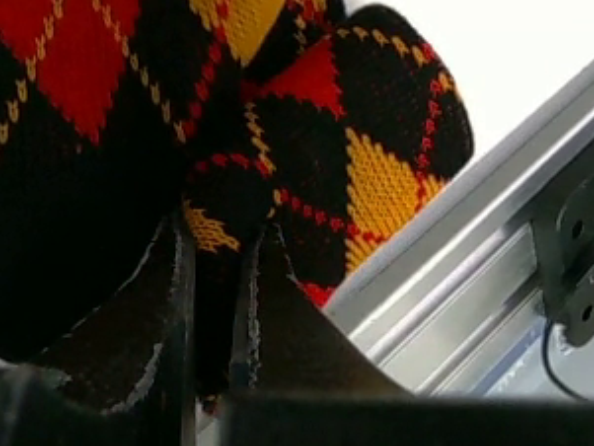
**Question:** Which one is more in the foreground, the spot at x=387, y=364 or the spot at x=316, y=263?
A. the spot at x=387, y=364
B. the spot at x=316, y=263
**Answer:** B.

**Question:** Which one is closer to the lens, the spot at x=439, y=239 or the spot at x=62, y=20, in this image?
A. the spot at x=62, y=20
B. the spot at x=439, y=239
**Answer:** A.

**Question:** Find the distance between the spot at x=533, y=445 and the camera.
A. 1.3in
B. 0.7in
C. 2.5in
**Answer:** A.

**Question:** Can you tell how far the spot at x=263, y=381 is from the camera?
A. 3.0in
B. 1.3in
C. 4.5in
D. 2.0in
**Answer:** A.

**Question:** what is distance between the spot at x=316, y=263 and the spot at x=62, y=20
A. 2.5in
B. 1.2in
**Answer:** A.

